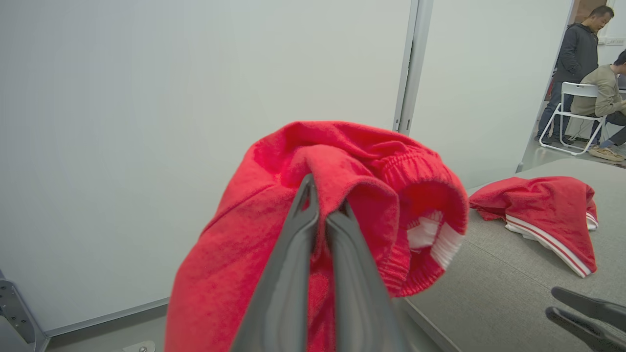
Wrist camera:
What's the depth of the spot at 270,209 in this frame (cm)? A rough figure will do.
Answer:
10 cm
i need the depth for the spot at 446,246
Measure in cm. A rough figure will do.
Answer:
12 cm
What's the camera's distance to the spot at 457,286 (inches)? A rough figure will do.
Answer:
18 in
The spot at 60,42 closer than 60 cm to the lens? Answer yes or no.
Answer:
Yes
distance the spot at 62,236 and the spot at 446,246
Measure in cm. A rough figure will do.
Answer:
66 cm
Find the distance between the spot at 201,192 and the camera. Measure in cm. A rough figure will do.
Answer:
55 cm
